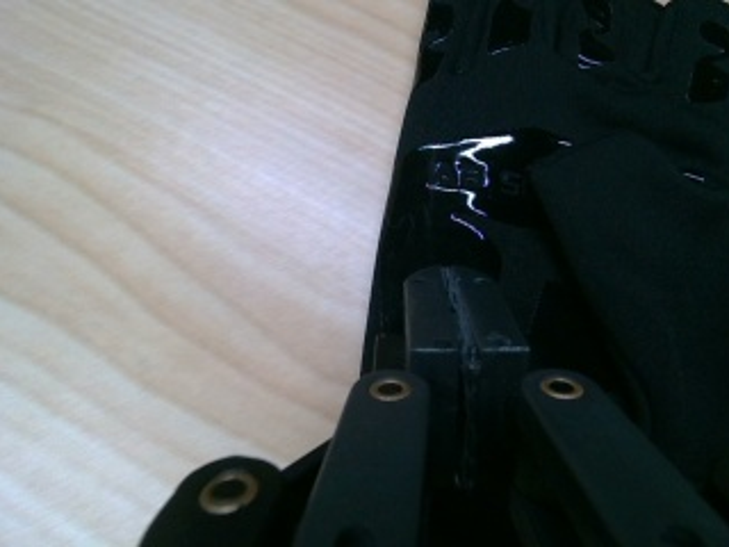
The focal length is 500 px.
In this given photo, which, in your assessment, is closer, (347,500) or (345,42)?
(347,500)

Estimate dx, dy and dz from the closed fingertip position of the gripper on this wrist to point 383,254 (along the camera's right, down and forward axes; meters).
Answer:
(-0.013, -0.011, 0.005)

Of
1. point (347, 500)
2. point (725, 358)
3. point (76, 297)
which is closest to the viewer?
point (347, 500)

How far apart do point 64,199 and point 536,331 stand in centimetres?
12.5

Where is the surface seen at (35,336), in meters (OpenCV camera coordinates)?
(-0.077, 0.015, 0.123)

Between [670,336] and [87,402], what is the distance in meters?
0.127

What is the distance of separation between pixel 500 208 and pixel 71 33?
145 millimetres

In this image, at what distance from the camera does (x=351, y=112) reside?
14.6cm

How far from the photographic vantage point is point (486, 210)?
11.7cm

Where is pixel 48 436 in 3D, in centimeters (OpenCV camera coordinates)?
(-6.9, 3.6, 11.4)

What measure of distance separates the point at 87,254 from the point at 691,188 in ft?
0.497

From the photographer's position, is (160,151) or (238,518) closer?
(238,518)

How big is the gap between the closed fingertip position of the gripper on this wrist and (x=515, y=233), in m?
0.024

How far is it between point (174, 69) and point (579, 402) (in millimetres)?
148

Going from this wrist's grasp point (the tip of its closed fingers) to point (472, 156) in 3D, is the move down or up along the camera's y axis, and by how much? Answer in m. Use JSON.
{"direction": "up", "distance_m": 0.036}

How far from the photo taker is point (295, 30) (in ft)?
0.523

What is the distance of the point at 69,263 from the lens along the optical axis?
13.0 centimetres

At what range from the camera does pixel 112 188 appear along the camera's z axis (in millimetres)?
138

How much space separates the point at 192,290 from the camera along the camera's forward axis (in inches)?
4.95

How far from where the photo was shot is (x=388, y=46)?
0.510 feet

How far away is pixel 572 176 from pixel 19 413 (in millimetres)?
140

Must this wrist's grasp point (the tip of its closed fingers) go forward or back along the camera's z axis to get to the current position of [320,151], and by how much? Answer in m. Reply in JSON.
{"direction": "forward", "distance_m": 0.030}

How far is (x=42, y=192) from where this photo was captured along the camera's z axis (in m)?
0.138

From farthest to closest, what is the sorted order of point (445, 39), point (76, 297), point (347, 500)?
1. point (445, 39)
2. point (76, 297)
3. point (347, 500)

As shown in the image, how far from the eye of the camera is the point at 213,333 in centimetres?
12.1

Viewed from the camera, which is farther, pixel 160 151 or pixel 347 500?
pixel 160 151

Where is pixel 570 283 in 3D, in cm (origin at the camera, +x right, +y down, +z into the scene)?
(4.6, 0.2, 10.7)
